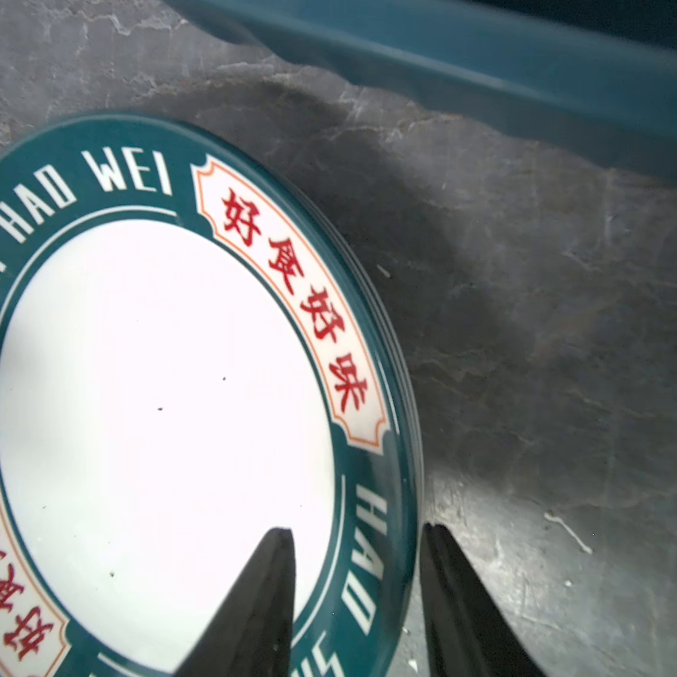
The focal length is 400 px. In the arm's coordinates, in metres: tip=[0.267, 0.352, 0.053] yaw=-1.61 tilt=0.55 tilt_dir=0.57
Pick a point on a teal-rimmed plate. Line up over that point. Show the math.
Teal-rimmed plate: at (159, 384)
Going straight down, the gripper lands at: (363, 520)
Gap right in the picture ≈ -0.076 m
Gap up in the picture ≈ 0.027 m
Picture right, in the arm's axes = (cos(yaw), sin(yaw)) = (cos(-1.61), sin(-1.61)) = (-0.039, -0.999)
Picture up, in the arm's axes = (-sin(yaw), cos(yaw)) = (0.999, -0.039)
Move = gap right × picture right + gap up × picture up = -0.076 × (-0.039, -0.999) + 0.027 × (0.999, -0.039) = (0.030, 0.075) m
Goal = tip + move = (0.267, 0.352) + (0.030, 0.075) = (0.297, 0.427) m
Length of the move = √(0.030² + 0.075²) = 0.081 m
Lined up to begin with (within 0.02 m)? 0.081 ≥ 0.02, so no
